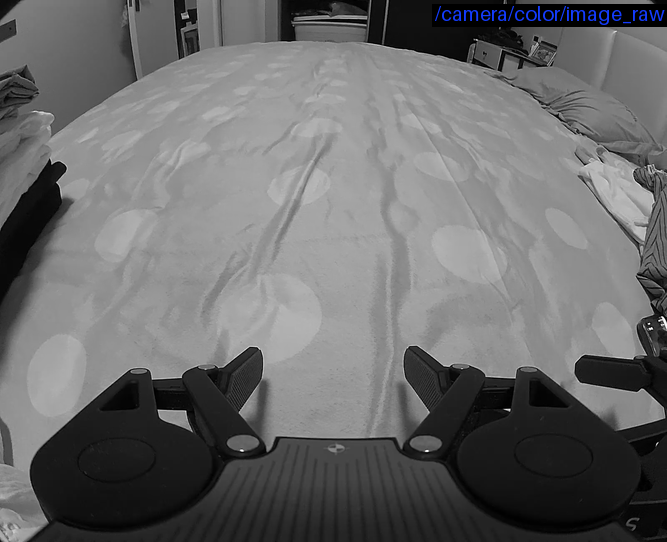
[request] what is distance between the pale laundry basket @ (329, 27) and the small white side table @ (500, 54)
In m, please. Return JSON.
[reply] {"result_m": 1.333}
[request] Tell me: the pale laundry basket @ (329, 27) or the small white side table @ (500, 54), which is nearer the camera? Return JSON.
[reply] {"result": "small white side table"}
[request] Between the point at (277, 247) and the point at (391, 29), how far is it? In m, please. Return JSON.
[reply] {"result_m": 2.412}
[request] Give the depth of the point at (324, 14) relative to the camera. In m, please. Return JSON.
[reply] {"result_m": 1.770}
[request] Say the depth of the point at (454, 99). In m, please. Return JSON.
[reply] {"result_m": 0.613}
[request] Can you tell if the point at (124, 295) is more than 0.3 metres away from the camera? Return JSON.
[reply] {"result": false}
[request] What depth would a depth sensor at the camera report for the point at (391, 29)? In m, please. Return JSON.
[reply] {"result_m": 1.753}
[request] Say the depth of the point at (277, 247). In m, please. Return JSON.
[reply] {"result_m": 0.247}
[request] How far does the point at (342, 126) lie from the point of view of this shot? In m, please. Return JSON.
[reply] {"result_m": 0.419}
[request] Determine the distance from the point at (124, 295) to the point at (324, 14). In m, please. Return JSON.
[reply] {"result_m": 2.590}
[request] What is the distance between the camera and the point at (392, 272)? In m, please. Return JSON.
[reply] {"result_m": 0.238}
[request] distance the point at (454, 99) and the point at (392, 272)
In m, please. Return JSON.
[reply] {"result_m": 0.609}
